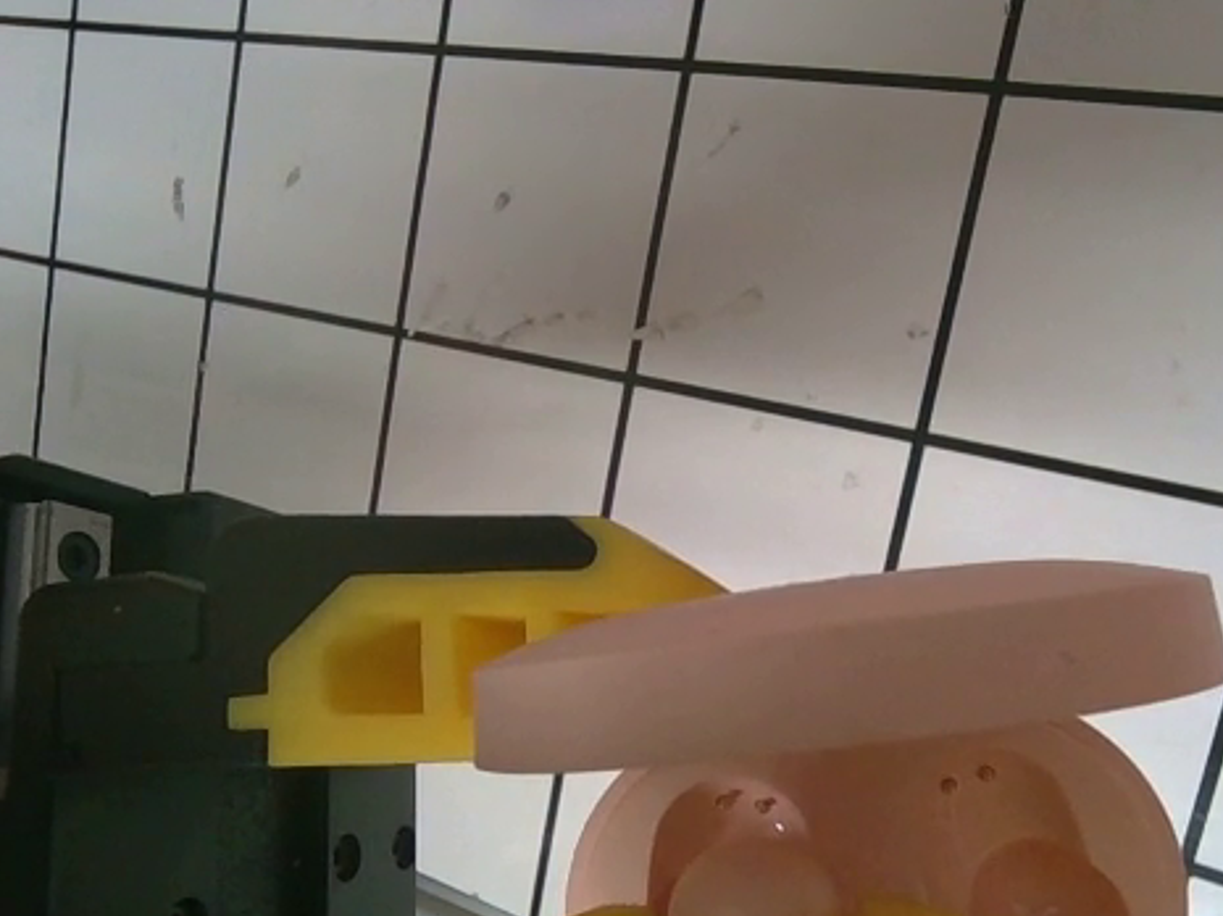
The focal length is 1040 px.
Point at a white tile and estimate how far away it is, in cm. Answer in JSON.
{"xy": [1161, 251], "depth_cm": 27.7}
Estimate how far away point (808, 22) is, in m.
0.312
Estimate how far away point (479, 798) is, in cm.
38.2
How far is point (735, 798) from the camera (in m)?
0.101
